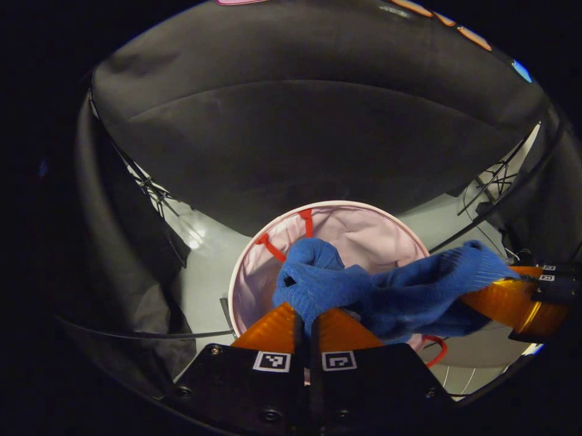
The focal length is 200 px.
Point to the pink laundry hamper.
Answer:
[370,233]

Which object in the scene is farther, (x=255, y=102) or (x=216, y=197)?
(x=216, y=197)

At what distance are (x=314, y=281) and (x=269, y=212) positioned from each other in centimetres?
55.0

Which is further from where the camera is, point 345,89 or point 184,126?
point 184,126

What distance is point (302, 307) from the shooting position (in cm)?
12.0

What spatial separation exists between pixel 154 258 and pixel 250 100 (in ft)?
2.154

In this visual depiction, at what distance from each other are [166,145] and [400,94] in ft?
1.931

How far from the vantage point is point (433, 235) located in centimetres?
79.7

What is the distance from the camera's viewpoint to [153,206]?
1.918 feet

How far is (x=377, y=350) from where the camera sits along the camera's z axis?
0.064 metres

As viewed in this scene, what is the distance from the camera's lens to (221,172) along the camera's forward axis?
510 mm

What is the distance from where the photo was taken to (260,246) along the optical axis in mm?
327

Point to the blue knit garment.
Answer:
(380, 290)

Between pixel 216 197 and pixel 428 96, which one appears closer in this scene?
pixel 428 96

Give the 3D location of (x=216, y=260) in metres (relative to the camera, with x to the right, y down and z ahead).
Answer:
(-0.340, 0.215, 0.808)

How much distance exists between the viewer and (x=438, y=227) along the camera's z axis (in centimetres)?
81.1

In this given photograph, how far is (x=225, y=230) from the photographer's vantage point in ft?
2.944

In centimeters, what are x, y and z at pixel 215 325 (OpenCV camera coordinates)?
(-32.0, 49.1, 63.4)

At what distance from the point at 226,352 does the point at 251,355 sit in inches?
0.49
